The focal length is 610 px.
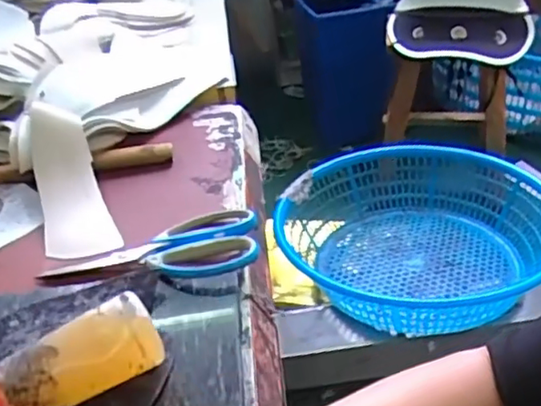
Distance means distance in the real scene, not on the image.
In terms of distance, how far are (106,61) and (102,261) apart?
0.39 meters

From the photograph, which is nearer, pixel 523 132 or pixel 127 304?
pixel 127 304

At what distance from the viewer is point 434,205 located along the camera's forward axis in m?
1.40

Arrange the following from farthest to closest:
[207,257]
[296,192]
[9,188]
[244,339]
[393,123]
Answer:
[393,123] > [296,192] > [9,188] > [207,257] > [244,339]

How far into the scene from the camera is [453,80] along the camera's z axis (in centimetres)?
187.7

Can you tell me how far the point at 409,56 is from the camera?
1.56 metres

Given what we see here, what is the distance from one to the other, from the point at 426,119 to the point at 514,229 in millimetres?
606

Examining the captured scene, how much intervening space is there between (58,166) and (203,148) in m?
0.16

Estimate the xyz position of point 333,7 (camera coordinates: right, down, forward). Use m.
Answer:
(0.190, -0.585, 1.827)

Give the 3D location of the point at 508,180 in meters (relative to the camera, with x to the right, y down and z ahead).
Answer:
(0.520, -0.050, 1.314)

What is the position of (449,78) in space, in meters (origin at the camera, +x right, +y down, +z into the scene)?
(0.553, -0.386, 1.870)

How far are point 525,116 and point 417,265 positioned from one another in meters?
1.03

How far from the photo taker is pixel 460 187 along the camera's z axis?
54.95 inches

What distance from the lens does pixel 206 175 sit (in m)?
0.65

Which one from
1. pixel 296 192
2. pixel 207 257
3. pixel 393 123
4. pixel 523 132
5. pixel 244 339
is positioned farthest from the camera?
pixel 523 132

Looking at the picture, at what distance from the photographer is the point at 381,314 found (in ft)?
3.47

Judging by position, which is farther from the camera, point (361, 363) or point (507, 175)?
point (507, 175)

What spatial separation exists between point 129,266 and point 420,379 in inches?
10.62

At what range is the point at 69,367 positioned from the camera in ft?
1.27

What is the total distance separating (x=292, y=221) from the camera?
1357mm

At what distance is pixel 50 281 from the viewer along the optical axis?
0.54 meters

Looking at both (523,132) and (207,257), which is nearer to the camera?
(207,257)

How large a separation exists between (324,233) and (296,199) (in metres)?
0.12
